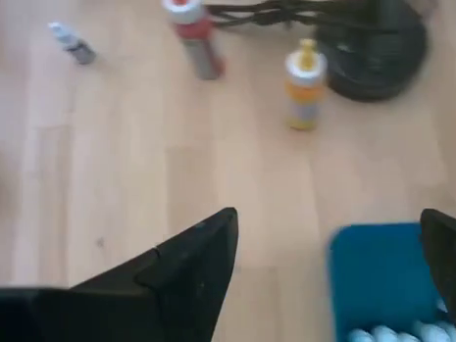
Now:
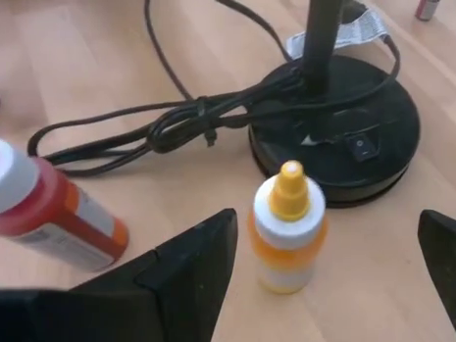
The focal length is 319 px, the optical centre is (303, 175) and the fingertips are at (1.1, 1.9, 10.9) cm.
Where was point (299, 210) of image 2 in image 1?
[311, 65]
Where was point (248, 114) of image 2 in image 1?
[316, 18]
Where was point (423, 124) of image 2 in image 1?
[429, 65]
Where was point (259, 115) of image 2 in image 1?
[322, 20]
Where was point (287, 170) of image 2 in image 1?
[307, 41]
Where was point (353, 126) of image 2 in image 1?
[380, 50]
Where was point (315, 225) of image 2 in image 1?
[318, 75]
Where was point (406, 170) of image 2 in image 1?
[401, 89]
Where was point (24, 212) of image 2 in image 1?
[190, 28]
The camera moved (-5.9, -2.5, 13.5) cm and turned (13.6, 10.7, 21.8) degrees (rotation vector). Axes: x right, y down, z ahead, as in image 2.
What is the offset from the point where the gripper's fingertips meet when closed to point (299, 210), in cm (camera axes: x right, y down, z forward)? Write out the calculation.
Same point in image 1: (311, 65)
Lens distortion: small
Corrected for the turn = (311, 65) rotated by (-13.6, -10.7, -21.8) degrees = (227, 157)
Disparity in x = 227 − 299 = -72 px
Pixels from centre = 227 − 303 = -76 px
Depth = (focal length × move right − pixels from centre × move ahead) ÷ disparity = (319 × (-5.9) − (-76) × 13.5) ÷ (-72) = (-1882.1 − (-1026)) ÷ (-72) = -856.1 ÷ (-72) = 11.9 cm
Right of the camera = (x − centre x) × depth ÷ focal length = (299 − 303) × 11.9 ÷ 319 = -0.1 cm
Down from the camera = (y − centre y) × depth ÷ focal length = (210 − 175) × 11.9 ÷ 319 = 1.3 cm
From the fingertips = (right, down, depth) − fingertips = (-0.1, 1.3, 11.9) − (1.1, 1.9, 10.9) = (-1.2, -0.6, 1.0) cm
Between the fingers? maybe
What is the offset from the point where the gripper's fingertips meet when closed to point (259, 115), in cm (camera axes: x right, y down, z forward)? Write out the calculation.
Same point in image 1: (322, 20)
Lens distortion: small
Corrected for the turn = (322, 20) rotated by (-13.6, -10.7, -21.8) degrees = (222, 116)
Disparity in x = 222 − 259 = -37 px
Pixels from centre = 222 − 303 = -81 px
Depth = (focal length × move right − pixels from centre × move ahead) ÷ disparity = (319 × (-5.9) − (-81) × 13.5) ÷ (-37) = (-1882.1 − (-1093.5)) ÷ (-37) = -788.6 ÷ (-37) = 21.3 cm
Right of the camera = (x − centre x) × depth ÷ focal length = (259 − 303) × 21.3 ÷ 319 = -2.9 cm
Down from the camera = (y − centre y) × depth ÷ focal length = (115 − 175) × 21.3 ÷ 319 = -4.0 cm
From the fingertips = (right, down, depth) − fingertips = (-2.9, -4.0, 21.3) − (1.1, 1.9, 10.9) = (-4.0, -5.9, 10.4) cm
Between the fingers? no
